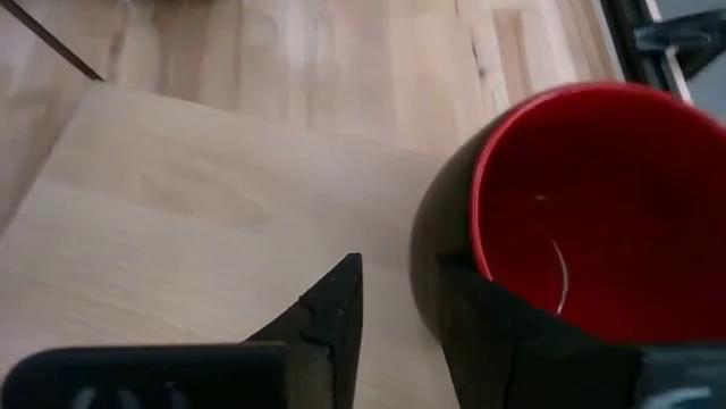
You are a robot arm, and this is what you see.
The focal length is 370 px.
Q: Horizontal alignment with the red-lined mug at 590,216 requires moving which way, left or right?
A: right
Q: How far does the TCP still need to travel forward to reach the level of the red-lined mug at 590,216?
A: approximately 1.6 in
